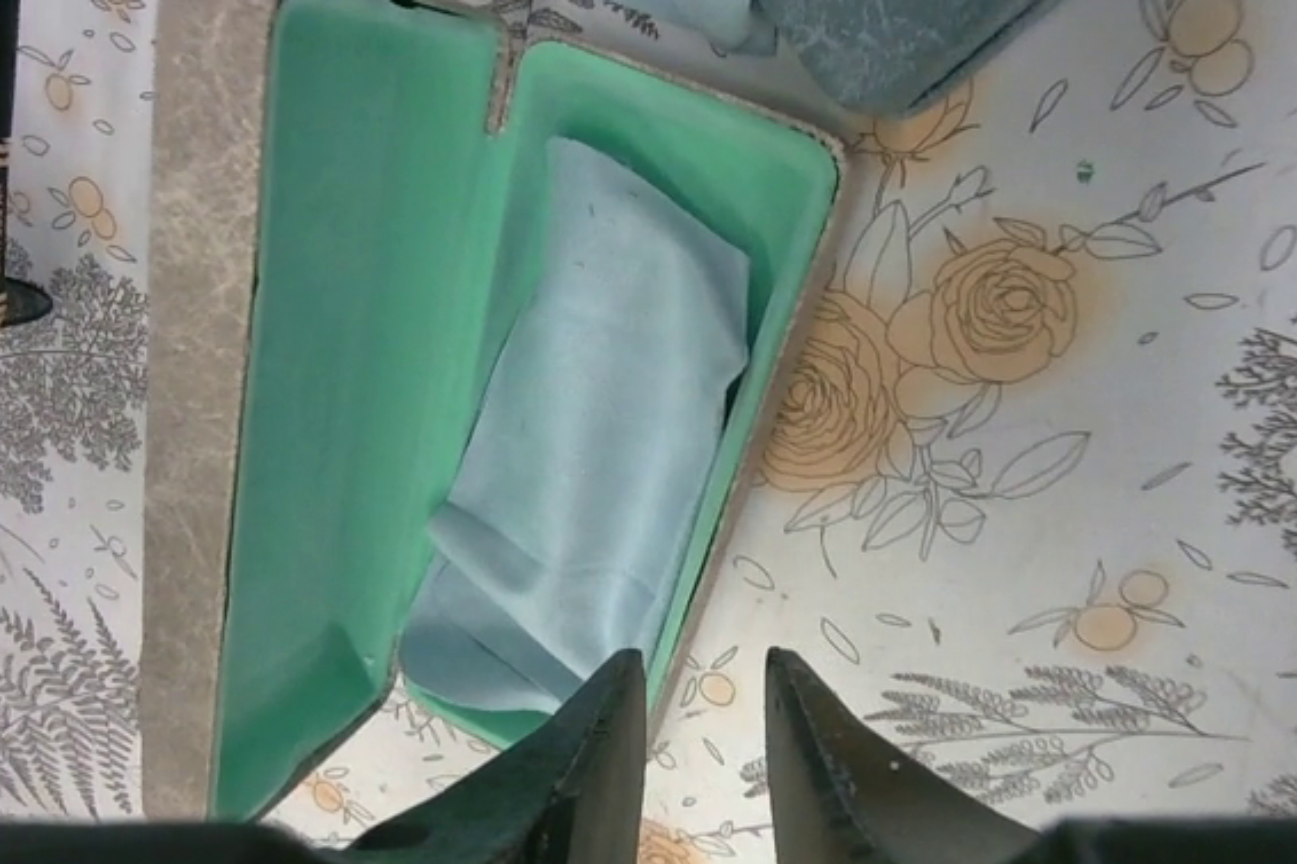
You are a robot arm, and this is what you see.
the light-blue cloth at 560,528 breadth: 53 millimetres
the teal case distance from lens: 148 millimetres
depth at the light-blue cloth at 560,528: 204 millimetres
